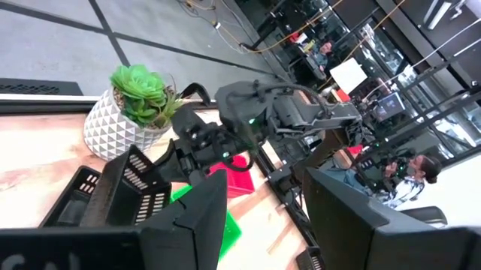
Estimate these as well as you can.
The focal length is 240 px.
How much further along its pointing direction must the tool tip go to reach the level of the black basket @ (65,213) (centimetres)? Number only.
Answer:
22
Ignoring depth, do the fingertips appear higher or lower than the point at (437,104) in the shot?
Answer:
lower
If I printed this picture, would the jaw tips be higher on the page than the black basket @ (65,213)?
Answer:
yes
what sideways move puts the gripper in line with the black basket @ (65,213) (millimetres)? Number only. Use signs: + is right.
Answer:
-287
